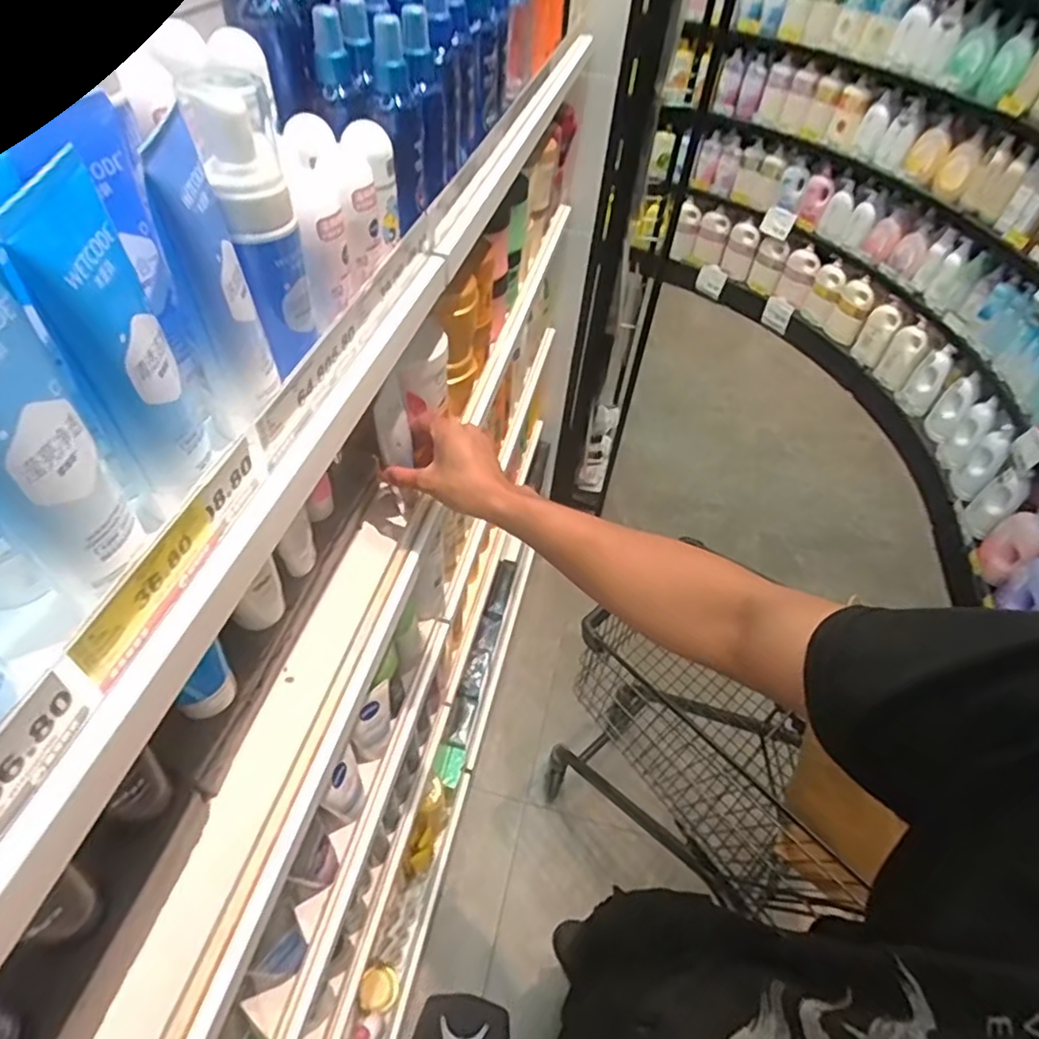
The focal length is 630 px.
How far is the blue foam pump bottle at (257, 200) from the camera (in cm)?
34.6
